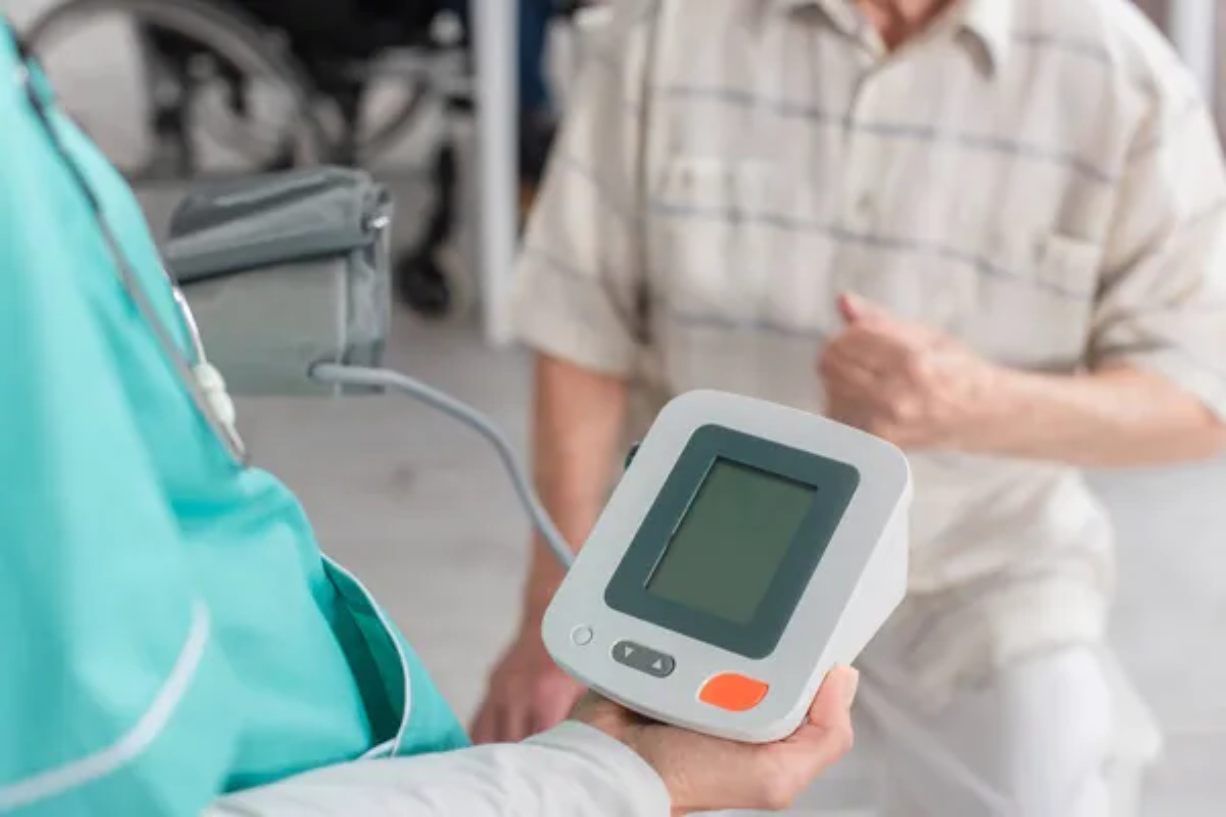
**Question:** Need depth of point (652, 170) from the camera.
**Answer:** Approx. 1380 mm

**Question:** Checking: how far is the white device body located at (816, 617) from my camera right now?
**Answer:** Approx. 957 mm

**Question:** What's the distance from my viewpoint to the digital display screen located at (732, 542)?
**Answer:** Approx. 998 mm

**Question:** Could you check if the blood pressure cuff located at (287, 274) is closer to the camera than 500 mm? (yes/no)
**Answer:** No

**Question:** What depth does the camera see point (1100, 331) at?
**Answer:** Approx. 1363 mm

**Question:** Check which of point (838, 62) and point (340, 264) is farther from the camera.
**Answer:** Point (838, 62)

